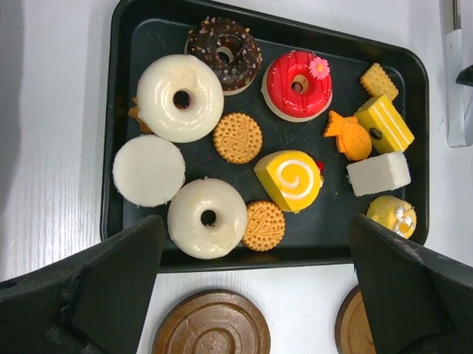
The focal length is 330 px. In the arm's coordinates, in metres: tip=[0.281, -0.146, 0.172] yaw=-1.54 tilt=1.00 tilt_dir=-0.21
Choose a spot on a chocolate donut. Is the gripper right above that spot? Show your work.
Chocolate donut: pixel (220, 37)
Going straight down, the gripper lands at: (202, 214)
Offset right in the image ~ 0.014 m
Offset up in the image ~ 0.157 m
Image right, in the arm's axes = (cos(yaw), sin(yaw)) = (cos(-1.54), sin(-1.54)) = (0.031, -1.000)
Image up, in the arm's axes = (-sin(yaw), cos(yaw)) = (1.000, 0.031)
Move = offset right * image right + offset up * image up = 0.014 * (0.031, -1.000) + 0.157 * (1.000, 0.031) = (0.157, -0.009) m
New position = tip + move = (0.281, -0.146) + (0.157, -0.009) = (0.438, -0.155) m
Length of the move = sqrt(0.157**2 + (-0.009)**2) = 0.157 m
Lined up (within 0.02 m)? 0.157 >= 0.02, so no
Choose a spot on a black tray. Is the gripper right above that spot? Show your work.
Black tray: pixel (152, 25)
Going straight down, the gripper lands at: (202, 214)
Offset right in the image ~ -0.043 m
Offset up in the image ~ 0.171 m
Image right, in the arm's axes = (cos(yaw), sin(yaw)) = (cos(-1.54), sin(-1.54)) = (0.031, -1.000)
Image up, in the arm's axes = (-sin(yaw), cos(yaw)) = (1.000, 0.031)
Move = offset right * image right + offset up * image up = -0.043 * (0.031, -1.000) + 0.171 * (1.000, 0.031) = (0.170, 0.048) m
New position = tip + move = (0.281, -0.146) + (0.170, 0.048) = (0.451, -0.098) m
Length of the move = sqrt(0.170**2 + 0.048**2) = 0.177 m
Lined up (within 0.02 m)? 0.177 >= 0.02, so no
